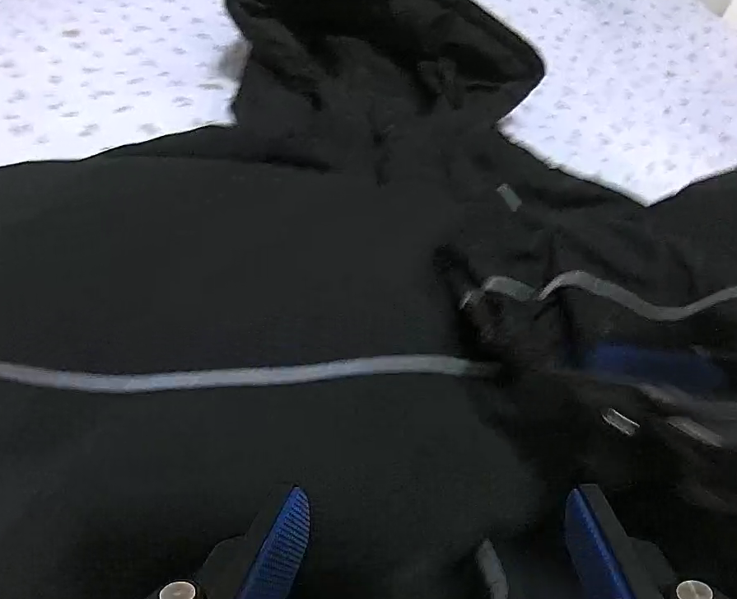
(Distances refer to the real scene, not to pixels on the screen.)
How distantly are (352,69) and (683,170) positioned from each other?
37.1cm

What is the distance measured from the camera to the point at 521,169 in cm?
33.2

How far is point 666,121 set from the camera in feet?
1.721

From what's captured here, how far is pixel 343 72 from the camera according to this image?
358 mm

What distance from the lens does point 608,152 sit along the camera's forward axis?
454 millimetres

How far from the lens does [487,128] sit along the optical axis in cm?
36.5

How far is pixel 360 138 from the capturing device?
315 millimetres

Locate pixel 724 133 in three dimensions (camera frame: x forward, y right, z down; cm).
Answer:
(52.8, 45.8, -23.7)

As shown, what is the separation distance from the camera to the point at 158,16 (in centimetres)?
41.6

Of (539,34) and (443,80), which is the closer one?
(443,80)

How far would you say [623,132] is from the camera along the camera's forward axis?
488mm

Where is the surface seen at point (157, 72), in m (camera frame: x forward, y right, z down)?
(0.368, -0.179, -0.189)

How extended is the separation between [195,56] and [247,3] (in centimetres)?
8.4

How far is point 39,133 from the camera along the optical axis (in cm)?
29.8

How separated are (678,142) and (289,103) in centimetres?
45.6

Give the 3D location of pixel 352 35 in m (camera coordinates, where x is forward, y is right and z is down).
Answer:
(0.396, -0.020, -0.226)

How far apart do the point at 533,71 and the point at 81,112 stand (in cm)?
37.1

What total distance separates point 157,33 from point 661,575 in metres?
0.512

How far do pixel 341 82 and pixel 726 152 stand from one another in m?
0.500
